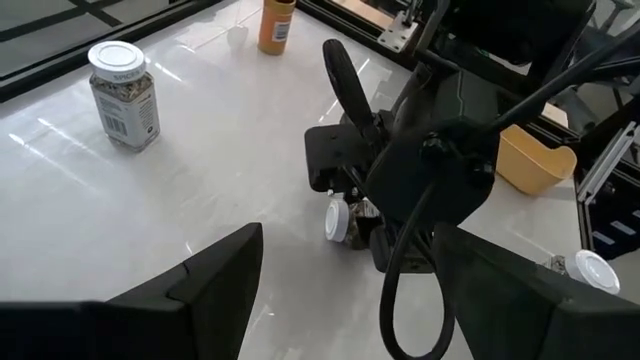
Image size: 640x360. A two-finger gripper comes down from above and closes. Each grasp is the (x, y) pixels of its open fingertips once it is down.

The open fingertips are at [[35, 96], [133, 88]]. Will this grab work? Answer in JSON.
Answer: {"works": false, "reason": "finger_hits_object"}

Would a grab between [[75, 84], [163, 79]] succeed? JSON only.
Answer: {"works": true}

